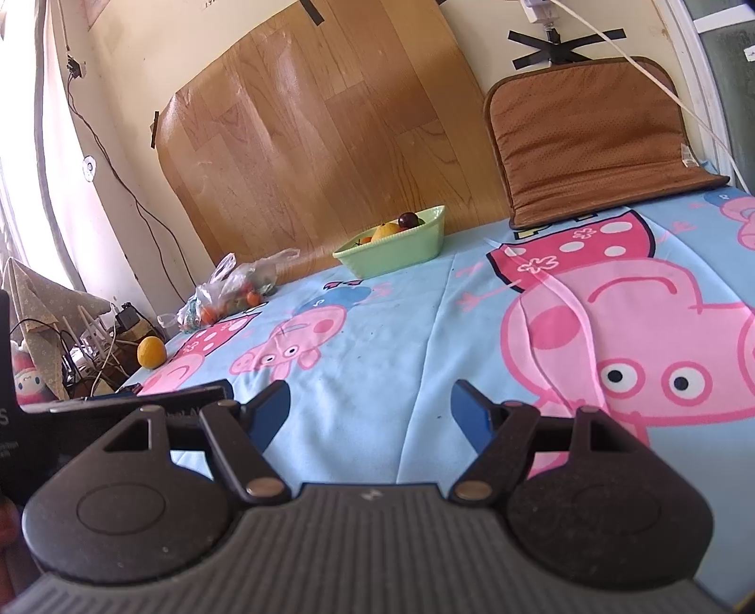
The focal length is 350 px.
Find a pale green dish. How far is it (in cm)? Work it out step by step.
Position in the image: (407, 248)
Edge pixels: (340, 261), (443, 229)
Apparent size = sqrt((443 - 340)**2 + (261 - 229)**2) = 108 px
Actual size ~ 15.2 cm
Depth = focal length * actual size / apparent size = 350 * 15.2 / 108 = 49.3 cm
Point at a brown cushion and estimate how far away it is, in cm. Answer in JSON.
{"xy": [583, 137], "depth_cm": 43.7}
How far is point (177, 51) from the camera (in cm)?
58.5
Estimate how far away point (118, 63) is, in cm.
63.5
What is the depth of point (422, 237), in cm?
46.0
